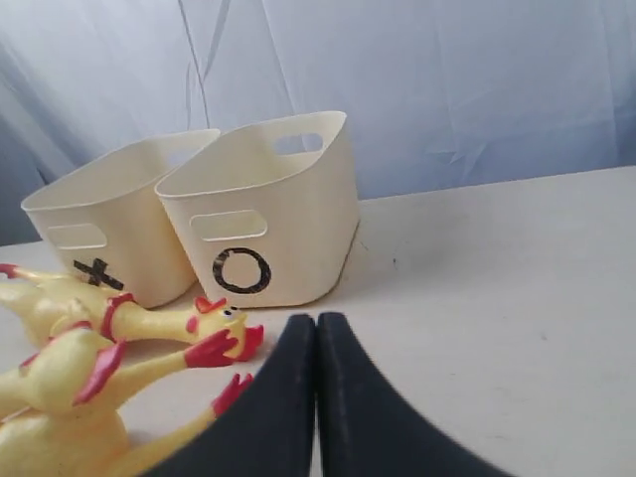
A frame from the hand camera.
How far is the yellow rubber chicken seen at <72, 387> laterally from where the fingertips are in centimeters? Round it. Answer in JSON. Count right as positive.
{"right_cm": -15}
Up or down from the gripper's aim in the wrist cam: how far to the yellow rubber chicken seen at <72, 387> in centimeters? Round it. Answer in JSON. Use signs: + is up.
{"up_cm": -13}
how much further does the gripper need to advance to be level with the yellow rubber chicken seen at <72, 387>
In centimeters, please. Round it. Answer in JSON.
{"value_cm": 15}
